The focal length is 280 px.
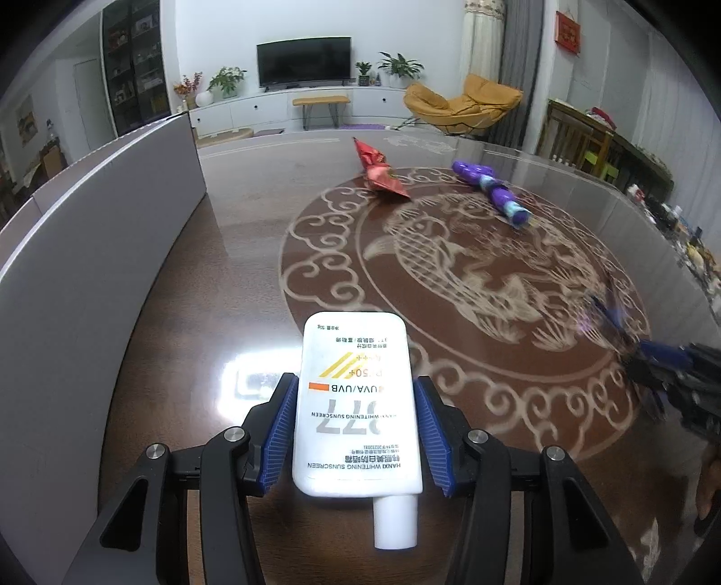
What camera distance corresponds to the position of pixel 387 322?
128 mm

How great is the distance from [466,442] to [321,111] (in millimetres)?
2787

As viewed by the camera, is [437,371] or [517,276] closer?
[437,371]

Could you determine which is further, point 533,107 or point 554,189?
point 533,107

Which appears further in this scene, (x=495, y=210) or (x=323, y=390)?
(x=495, y=210)

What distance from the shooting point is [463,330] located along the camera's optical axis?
0.501 ft

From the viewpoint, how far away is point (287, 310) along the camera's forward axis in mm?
160

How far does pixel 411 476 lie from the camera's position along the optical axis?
0.085 m

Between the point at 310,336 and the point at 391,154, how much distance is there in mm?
318

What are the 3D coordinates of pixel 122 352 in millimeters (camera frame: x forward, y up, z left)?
(130, -26, 147)

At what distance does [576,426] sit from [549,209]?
0.277 meters

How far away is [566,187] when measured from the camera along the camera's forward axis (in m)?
0.337

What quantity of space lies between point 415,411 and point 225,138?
2717mm

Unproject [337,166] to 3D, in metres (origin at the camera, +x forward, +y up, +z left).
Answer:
(0.298, 0.172, 0.019)

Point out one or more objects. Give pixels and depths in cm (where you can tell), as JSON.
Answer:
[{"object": "white sunscreen tube", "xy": [356, 405], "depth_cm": 10.1}, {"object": "red snack packet", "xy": [383, 176], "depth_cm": 23.2}, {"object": "dark table", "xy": [180, 315], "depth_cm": 15.5}, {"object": "grey panel", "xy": [90, 252]}, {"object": "purple toy", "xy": [496, 189], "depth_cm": 24.0}]

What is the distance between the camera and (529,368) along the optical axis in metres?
0.136

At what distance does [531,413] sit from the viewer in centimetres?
11.9

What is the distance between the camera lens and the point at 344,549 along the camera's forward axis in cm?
8.2
